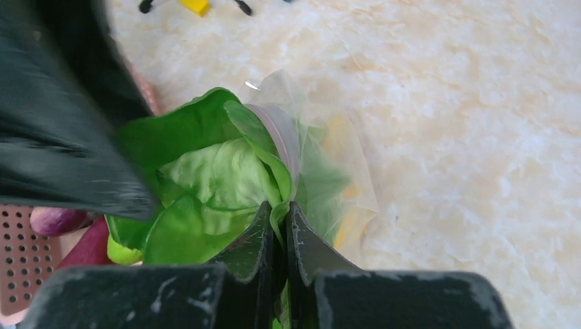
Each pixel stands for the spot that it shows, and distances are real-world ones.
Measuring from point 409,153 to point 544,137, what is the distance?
0.164 m

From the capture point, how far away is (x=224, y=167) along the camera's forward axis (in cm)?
15.4

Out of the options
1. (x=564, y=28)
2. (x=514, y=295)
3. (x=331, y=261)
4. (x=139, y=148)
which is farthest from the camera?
(x=564, y=28)

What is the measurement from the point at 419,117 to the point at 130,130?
0.353 meters

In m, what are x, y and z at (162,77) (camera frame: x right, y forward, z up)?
(-0.203, 0.468, 0.141)

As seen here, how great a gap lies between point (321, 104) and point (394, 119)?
0.100 metres

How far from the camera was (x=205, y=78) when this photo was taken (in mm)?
456

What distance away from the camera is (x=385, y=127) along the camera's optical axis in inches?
15.56

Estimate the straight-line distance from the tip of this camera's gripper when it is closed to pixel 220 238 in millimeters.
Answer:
36

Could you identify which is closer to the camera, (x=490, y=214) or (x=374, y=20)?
(x=490, y=214)

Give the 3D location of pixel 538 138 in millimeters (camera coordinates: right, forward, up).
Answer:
(309, 364, 35)

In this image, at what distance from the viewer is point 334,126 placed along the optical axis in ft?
1.317

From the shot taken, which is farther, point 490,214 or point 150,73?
point 150,73

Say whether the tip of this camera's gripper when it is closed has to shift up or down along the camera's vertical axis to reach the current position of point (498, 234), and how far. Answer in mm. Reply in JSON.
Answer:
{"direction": "down", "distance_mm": 59}

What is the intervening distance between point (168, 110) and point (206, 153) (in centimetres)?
33.0

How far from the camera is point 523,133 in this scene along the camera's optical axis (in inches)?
14.49

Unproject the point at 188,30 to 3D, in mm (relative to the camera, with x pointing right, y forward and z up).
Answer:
(-169, 485, 224)

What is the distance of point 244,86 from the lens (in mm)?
430

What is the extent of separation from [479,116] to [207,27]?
42.6 cm

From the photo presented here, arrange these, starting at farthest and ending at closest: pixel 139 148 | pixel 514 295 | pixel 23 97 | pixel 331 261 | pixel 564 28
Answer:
1. pixel 564 28
2. pixel 514 295
3. pixel 139 148
4. pixel 23 97
5. pixel 331 261

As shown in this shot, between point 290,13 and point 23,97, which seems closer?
point 23,97

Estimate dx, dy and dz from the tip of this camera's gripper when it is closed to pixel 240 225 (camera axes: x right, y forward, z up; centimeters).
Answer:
(-2.2, 0.3, -0.9)

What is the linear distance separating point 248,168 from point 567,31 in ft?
1.636

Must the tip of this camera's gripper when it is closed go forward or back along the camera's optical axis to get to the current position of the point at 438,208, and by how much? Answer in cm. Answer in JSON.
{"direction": "forward", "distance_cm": 21.1}

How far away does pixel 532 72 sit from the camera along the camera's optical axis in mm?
386

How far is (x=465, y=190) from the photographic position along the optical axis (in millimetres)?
361

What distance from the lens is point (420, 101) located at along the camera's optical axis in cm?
39.7
